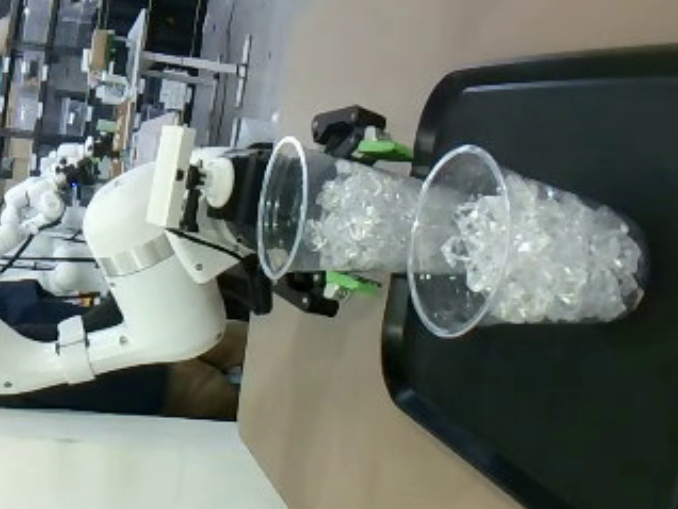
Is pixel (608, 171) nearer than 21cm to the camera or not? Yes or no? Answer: no
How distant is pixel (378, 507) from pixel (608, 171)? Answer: 34.8cm
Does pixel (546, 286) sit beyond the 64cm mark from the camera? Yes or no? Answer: no
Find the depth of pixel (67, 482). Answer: 103.8cm
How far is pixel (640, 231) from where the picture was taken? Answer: 38.6cm
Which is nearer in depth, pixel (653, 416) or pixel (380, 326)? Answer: pixel (653, 416)
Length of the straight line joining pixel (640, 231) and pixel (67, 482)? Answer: 91.8cm
